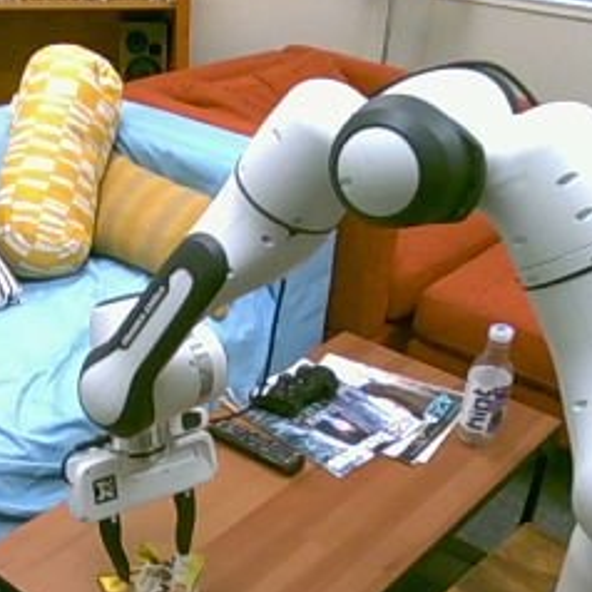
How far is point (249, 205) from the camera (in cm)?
90.9
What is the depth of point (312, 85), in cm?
86.7
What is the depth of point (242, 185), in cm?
91.5
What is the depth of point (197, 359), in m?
1.08
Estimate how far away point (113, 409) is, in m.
1.03
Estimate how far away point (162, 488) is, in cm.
122.3
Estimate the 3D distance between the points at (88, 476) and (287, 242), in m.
0.39
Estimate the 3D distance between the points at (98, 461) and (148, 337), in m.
0.23
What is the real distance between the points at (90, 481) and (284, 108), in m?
0.49
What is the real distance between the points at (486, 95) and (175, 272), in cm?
31.4
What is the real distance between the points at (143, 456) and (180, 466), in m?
0.07
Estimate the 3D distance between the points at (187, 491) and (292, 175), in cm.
48.9
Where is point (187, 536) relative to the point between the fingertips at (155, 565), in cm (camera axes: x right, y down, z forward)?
4.1, -3.8, 0.3
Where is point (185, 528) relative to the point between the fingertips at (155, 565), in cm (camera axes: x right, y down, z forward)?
3.8, -4.8, -0.1
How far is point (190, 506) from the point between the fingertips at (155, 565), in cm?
8.9
